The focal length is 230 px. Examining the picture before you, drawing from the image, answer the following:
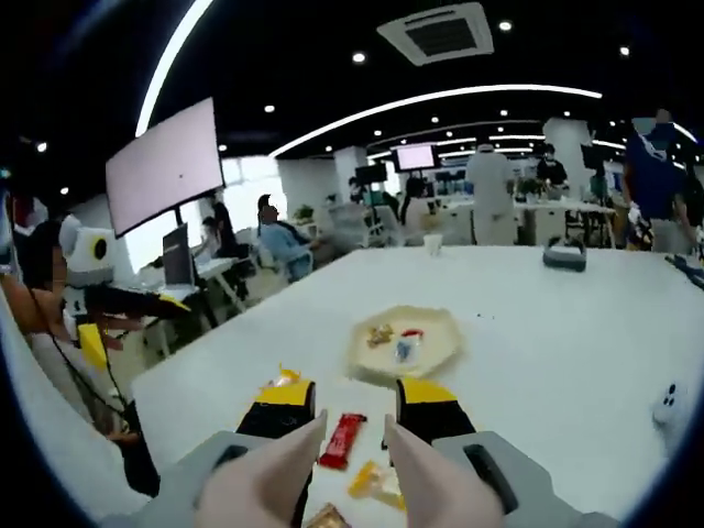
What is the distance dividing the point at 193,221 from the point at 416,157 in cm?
408.4

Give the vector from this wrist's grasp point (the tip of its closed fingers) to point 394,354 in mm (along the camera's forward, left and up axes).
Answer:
(259, -56, -89)

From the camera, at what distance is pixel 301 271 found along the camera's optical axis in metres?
2.033

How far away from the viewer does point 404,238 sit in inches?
90.78

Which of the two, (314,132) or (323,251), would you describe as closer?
(323,251)

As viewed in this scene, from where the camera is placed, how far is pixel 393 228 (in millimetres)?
2386

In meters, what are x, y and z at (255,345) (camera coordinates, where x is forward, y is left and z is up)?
(0.500, 0.239, -0.175)

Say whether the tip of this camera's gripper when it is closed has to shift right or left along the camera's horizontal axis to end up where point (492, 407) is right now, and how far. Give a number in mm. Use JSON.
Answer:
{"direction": "right", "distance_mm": 168}

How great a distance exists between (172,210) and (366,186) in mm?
3795

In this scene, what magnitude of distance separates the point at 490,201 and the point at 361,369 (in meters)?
2.178

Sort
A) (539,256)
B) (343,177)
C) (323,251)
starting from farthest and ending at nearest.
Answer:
(343,177) > (323,251) > (539,256)

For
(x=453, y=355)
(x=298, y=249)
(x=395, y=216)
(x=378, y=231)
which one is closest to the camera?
(x=453, y=355)

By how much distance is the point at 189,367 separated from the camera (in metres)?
0.427

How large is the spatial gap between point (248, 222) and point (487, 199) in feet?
15.040

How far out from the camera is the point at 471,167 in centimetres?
188.0

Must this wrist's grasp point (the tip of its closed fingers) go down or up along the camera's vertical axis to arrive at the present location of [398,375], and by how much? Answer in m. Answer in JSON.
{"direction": "down", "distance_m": 0.097}

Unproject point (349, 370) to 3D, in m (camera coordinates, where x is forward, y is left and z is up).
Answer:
(0.379, 0.012, -0.169)

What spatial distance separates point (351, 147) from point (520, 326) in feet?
20.514

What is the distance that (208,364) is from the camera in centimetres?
43.9

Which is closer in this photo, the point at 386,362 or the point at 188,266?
the point at 386,362

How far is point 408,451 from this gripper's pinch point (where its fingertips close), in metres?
0.073

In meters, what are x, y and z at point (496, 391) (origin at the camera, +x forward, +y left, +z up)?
(0.254, -0.198, -0.167)

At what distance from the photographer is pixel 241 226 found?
14.859ft

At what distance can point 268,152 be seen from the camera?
4.806 meters

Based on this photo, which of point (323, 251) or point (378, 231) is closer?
point (323, 251)

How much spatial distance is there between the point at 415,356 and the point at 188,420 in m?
0.422

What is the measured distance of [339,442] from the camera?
22.6 cm
